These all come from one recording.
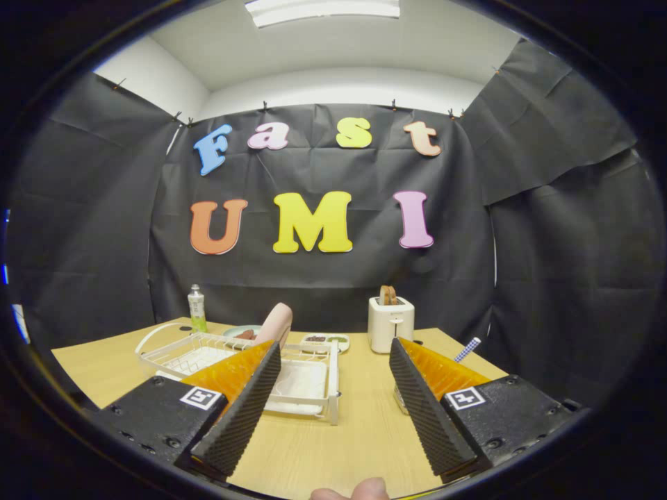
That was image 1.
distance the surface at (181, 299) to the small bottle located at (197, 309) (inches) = 15.0
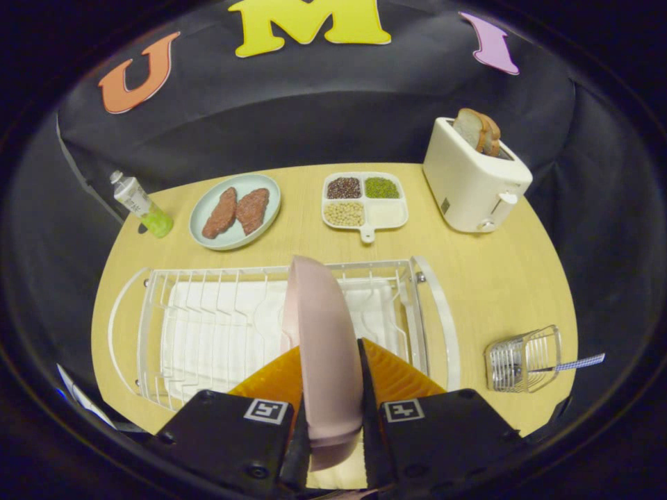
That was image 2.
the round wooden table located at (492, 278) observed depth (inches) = 13.0
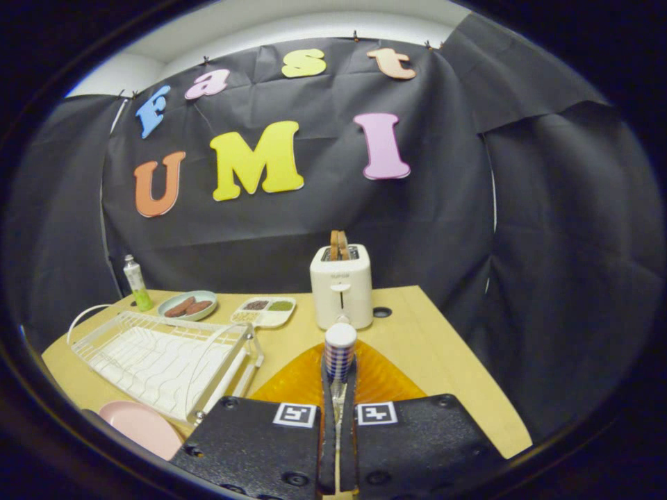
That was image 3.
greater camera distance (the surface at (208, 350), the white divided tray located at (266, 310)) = white divided tray located at (266, 310)
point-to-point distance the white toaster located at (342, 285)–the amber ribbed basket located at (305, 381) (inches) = 13.2
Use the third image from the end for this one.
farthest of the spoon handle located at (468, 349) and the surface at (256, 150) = surface at (256, 150)
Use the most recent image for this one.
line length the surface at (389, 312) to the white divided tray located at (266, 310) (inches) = 13.0
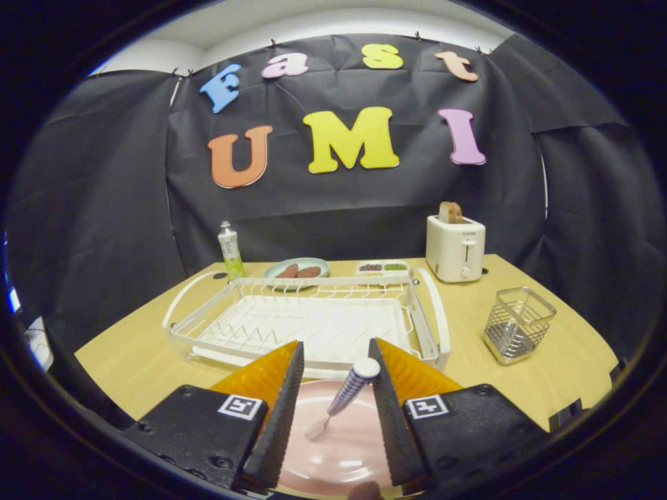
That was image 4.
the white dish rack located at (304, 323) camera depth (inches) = 15.5
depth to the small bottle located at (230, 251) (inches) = 24.1
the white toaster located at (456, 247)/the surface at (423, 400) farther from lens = white toaster located at (456, 247)
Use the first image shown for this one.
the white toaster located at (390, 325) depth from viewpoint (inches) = 22.6
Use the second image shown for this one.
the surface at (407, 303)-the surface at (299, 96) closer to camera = surface at (407, 303)
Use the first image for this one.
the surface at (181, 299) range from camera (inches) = 34.8
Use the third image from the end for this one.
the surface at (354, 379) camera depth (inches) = 3.4
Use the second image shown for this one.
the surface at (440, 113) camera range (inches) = 16.4
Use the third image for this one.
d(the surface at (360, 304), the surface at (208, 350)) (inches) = 13.4
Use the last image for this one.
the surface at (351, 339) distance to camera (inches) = 13.1
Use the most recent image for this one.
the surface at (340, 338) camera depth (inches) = 13.4
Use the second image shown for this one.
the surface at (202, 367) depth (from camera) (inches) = 10.0
